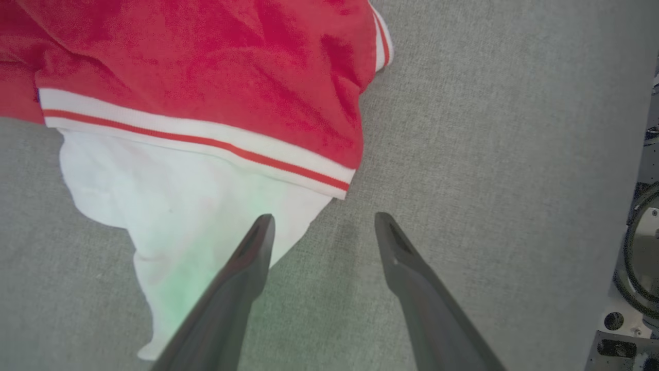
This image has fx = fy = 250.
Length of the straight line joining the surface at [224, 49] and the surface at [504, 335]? Best guess: 21.2 cm.
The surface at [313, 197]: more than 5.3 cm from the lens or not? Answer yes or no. yes
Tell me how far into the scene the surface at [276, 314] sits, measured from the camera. Somewhere near 13.3 cm.
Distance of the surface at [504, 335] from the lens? Its depth is about 13.1 cm.
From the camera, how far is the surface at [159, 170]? Somewhere near 13.5 cm.
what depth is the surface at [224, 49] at The surface at [224, 49] sits about 13.0 cm away.
